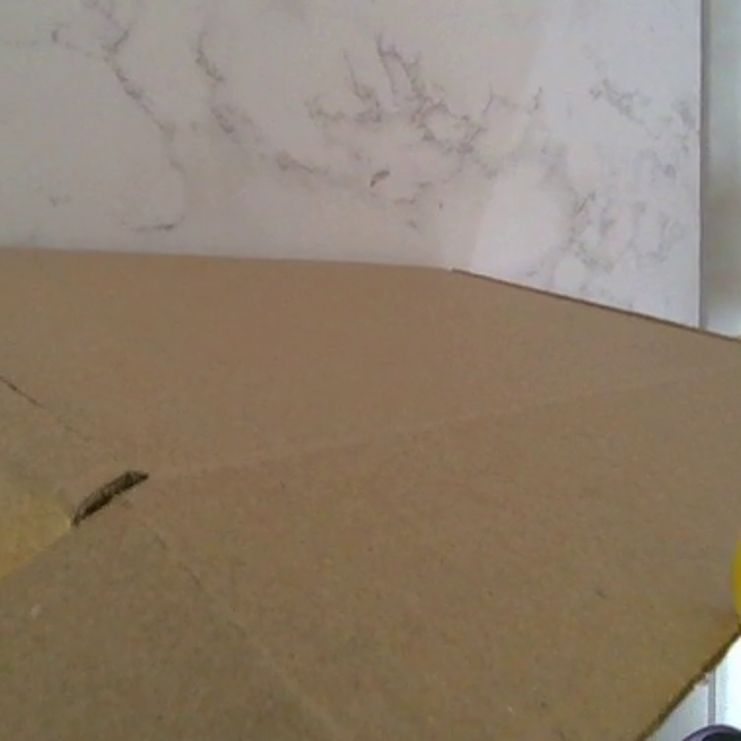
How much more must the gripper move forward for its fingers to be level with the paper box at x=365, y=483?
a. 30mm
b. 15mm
b
